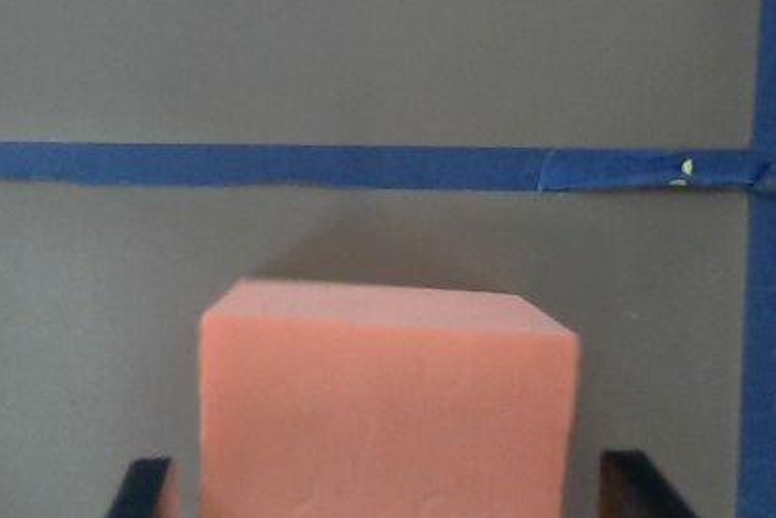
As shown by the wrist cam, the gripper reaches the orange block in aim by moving up.
